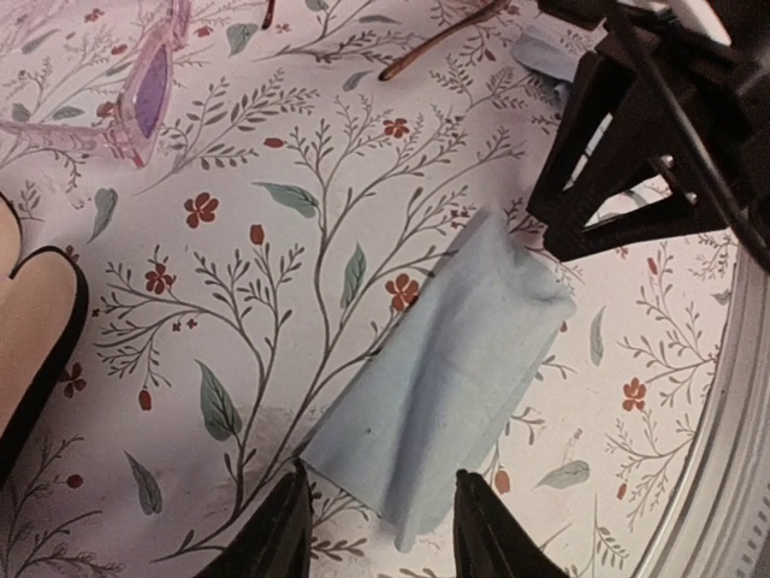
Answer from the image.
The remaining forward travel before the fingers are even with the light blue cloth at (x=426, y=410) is 0.059m.
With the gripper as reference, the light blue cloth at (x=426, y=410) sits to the right.
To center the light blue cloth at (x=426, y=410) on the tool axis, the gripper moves 0.017m to the right and 0.026m down.
